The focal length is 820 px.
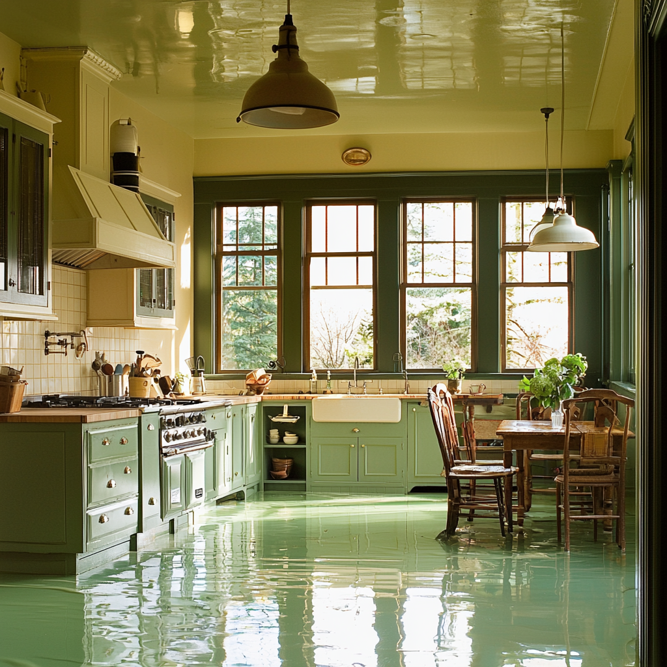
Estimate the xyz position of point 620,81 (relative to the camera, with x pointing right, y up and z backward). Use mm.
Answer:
(2328, 2048, -6656)

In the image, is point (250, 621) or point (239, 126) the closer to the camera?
point (250, 621)

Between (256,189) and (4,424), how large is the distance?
4.44m

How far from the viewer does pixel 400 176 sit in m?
8.43

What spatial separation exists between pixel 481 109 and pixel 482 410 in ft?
9.26

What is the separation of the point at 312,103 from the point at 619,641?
105 inches

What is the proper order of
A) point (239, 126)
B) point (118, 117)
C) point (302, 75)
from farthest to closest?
point (239, 126) → point (118, 117) → point (302, 75)

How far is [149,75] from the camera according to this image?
6578 mm

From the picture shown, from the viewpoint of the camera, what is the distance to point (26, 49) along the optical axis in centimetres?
590

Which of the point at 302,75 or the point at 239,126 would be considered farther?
the point at 239,126

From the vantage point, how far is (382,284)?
8.44 metres

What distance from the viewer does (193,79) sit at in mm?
6727

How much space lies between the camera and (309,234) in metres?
8.59

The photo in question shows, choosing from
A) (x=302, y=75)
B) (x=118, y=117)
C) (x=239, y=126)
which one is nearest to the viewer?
(x=302, y=75)

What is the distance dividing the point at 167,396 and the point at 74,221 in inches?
91.4

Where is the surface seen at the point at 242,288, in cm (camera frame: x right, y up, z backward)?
(-96, 48, -866)

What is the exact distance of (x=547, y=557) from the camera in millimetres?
5164

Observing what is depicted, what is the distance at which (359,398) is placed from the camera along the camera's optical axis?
7.82 meters

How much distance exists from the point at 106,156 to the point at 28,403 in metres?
2.00

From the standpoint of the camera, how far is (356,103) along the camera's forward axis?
737 centimetres

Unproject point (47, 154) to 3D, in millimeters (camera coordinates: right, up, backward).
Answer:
(-1862, 1170, -5348)

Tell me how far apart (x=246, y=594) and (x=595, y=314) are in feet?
17.0

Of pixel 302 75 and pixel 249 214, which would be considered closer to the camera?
pixel 302 75
